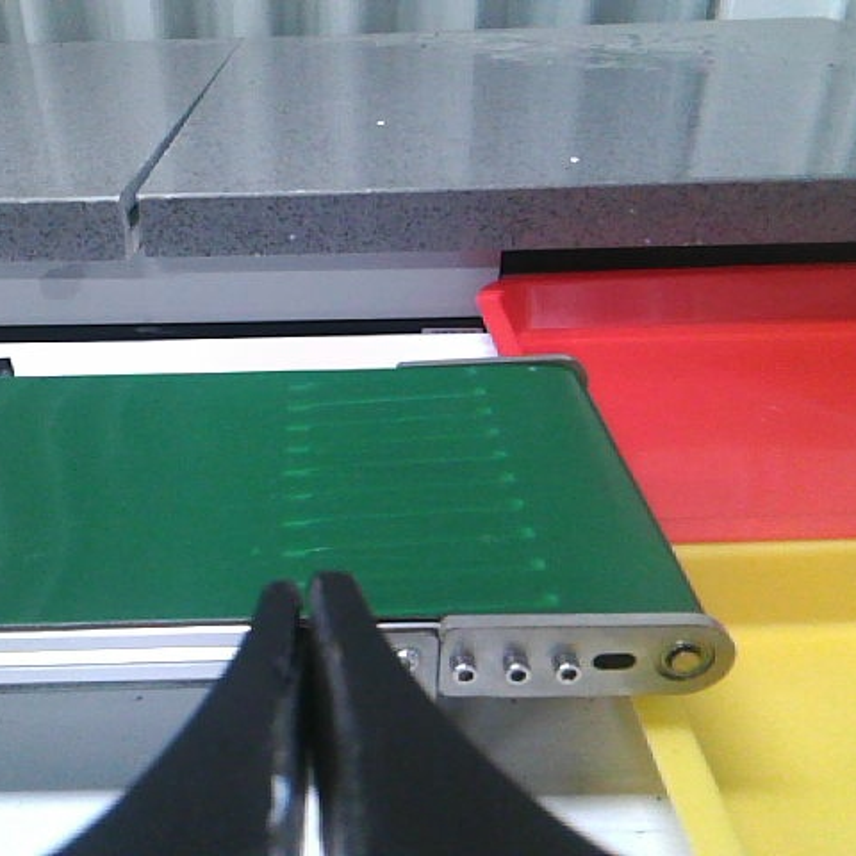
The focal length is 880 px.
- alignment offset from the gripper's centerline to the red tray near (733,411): 223 mm right, 94 mm down
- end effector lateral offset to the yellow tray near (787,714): 161 mm right
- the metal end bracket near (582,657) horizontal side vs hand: Right
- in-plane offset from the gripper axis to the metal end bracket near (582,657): 75 mm right, 81 mm down
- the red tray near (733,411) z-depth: 465 mm
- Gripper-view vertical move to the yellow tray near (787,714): Down
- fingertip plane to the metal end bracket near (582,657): 109 mm
